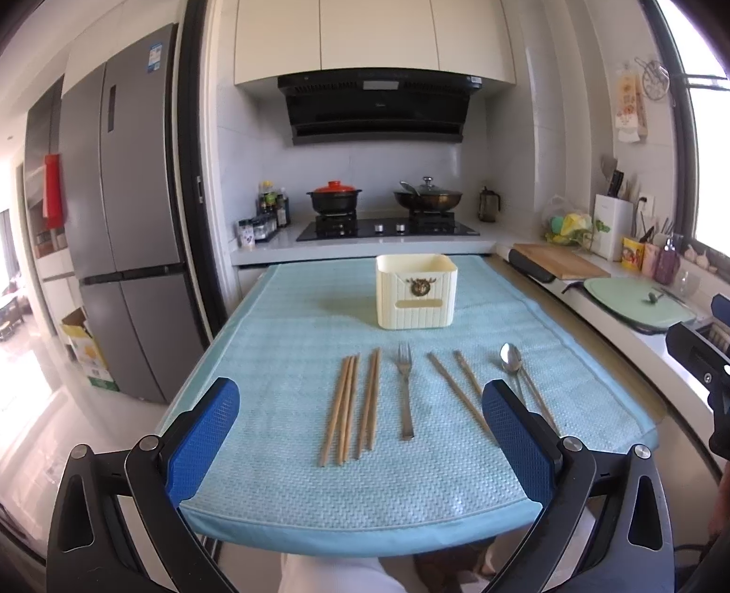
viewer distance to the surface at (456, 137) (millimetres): 1307
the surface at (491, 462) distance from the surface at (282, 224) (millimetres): 1390
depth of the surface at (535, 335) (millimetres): 542
